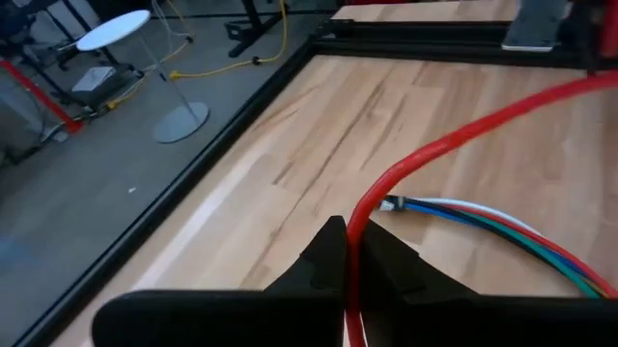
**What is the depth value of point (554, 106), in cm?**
32.7 cm

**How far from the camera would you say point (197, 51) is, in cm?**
300.8 cm

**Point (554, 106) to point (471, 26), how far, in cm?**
17.6 cm

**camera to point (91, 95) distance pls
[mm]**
2665 mm

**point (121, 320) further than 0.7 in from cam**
yes

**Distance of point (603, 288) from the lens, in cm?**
20.0 cm

